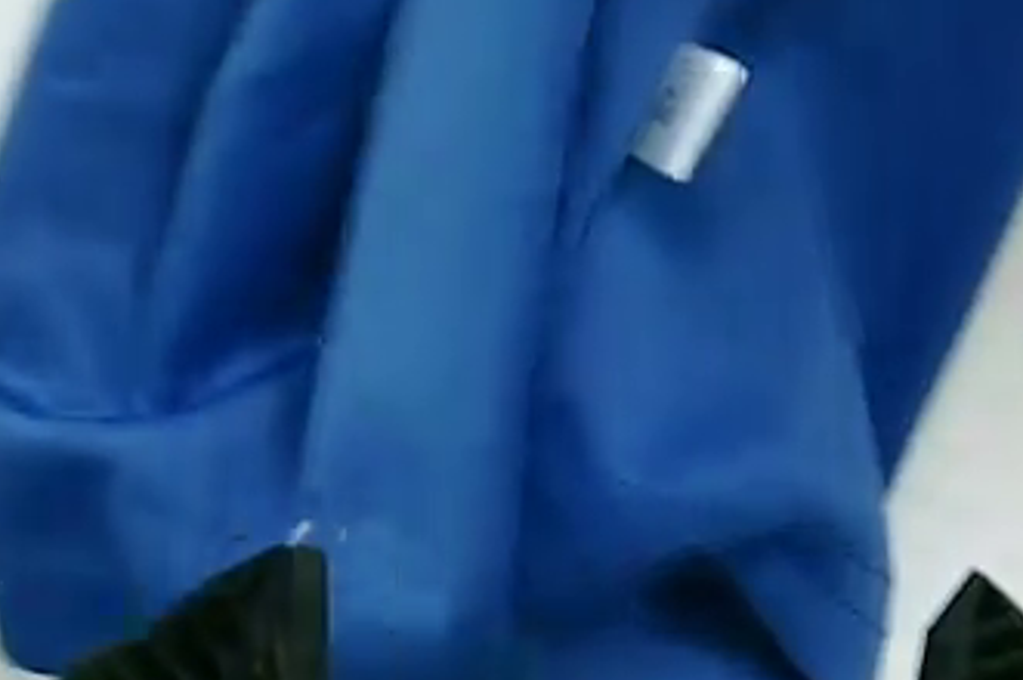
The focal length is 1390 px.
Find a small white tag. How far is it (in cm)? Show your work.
Pixel: (700, 91)
Edge pixels: (658, 172), (718, 53)
Size in pixels = √((718 − 658)² + (172 − 53)²) = 133 px
Actual size ≈ 1.6 cm
Depth = focal length × actual size ÷ size in pixels = 1390 × 1.6 ÷ 133 = 16.7 cm
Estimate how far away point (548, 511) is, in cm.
18.3
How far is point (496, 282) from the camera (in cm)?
16.6
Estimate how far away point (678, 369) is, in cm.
18.2
